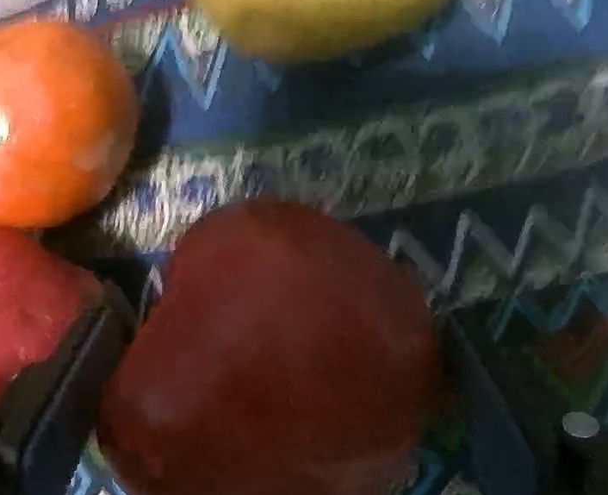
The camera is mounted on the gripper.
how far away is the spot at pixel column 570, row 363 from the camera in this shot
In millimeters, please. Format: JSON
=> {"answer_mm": 127}
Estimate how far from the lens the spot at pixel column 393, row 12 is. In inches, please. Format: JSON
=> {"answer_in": 4.2}
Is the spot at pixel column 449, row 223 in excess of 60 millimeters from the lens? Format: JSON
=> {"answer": true}
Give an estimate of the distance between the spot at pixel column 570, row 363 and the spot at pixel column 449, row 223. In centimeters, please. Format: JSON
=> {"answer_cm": 5.1}
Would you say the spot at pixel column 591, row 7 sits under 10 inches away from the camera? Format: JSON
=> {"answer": true}
